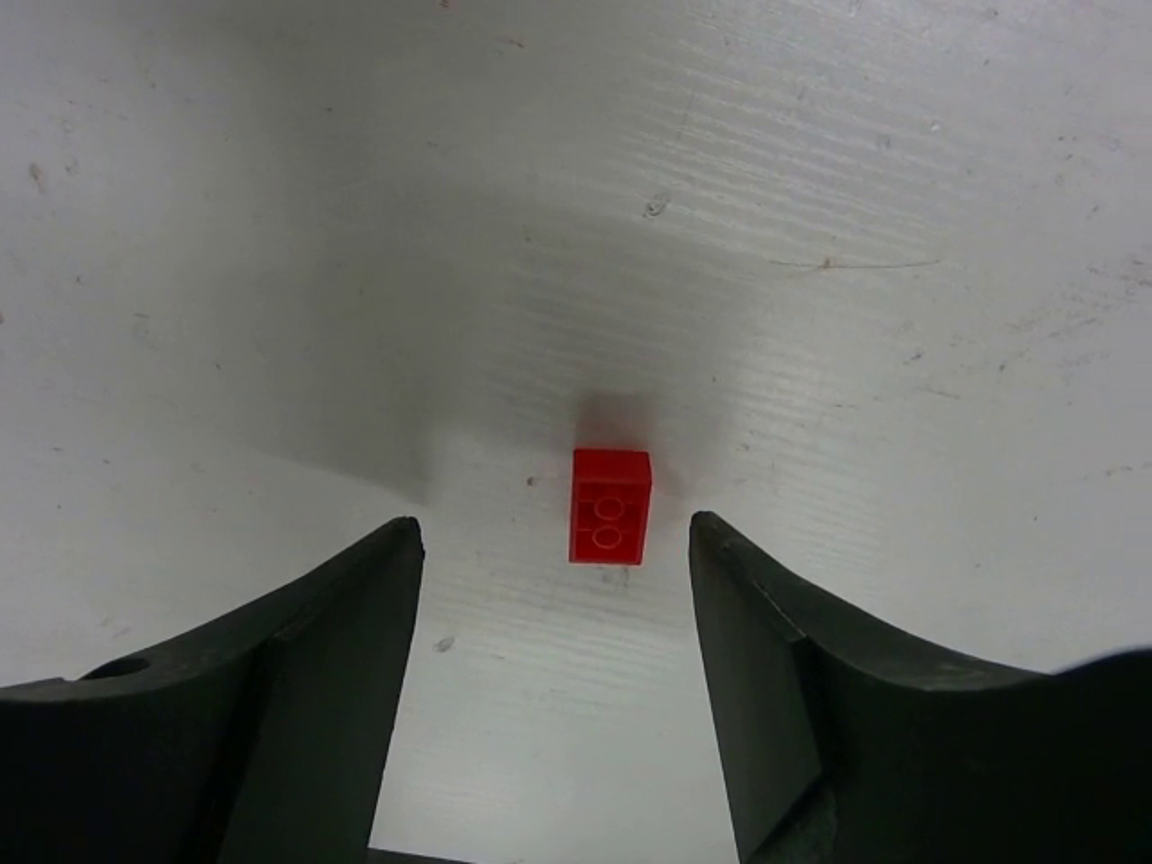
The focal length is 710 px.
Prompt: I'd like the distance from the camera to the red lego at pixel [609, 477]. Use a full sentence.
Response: The range from the camera to the red lego at pixel [609, 477] is 142 mm.

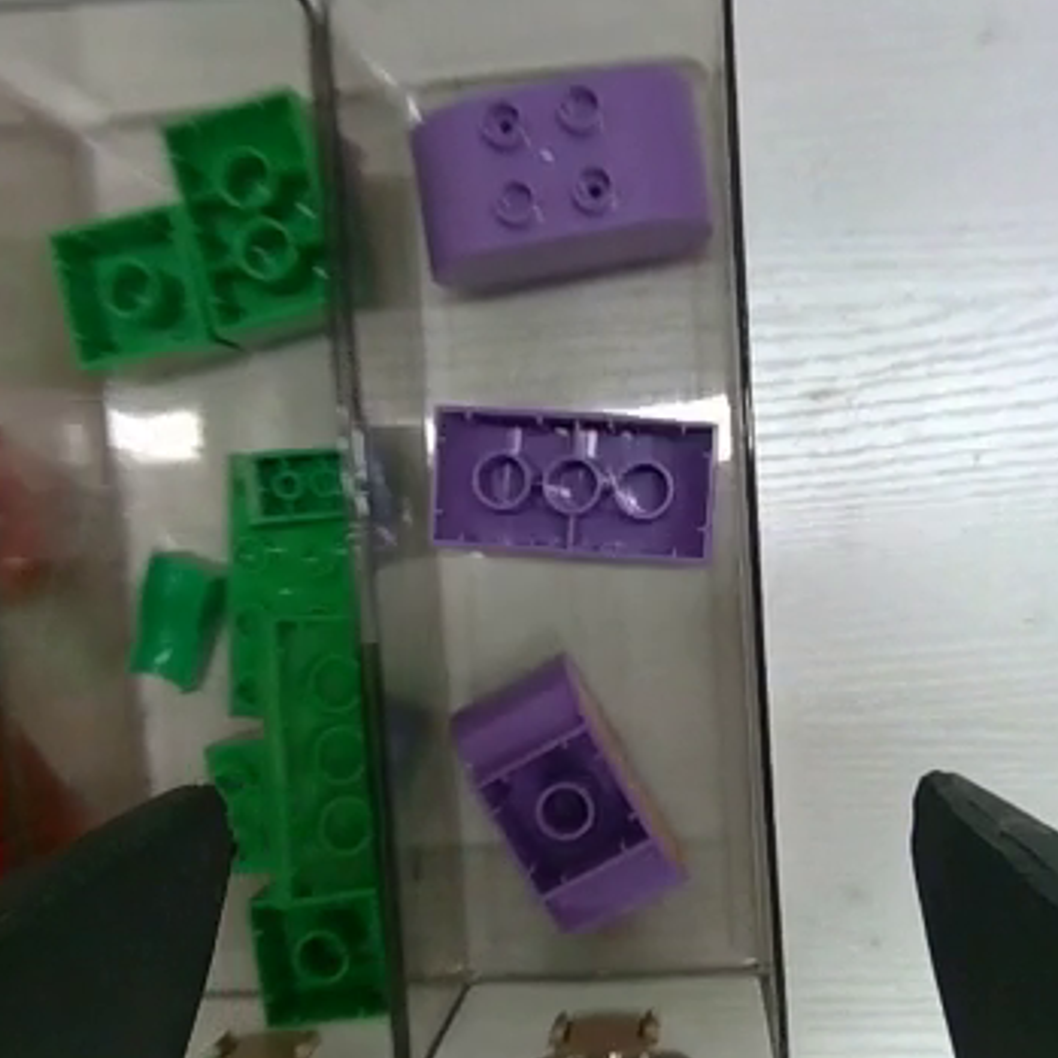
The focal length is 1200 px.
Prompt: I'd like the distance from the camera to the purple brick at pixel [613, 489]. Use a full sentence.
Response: The range from the camera to the purple brick at pixel [613, 489] is 265 mm.

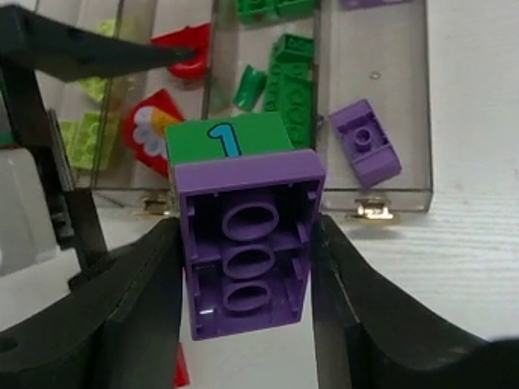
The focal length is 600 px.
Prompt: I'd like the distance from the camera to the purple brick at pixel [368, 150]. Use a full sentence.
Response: The range from the camera to the purple brick at pixel [368, 150] is 442 mm.

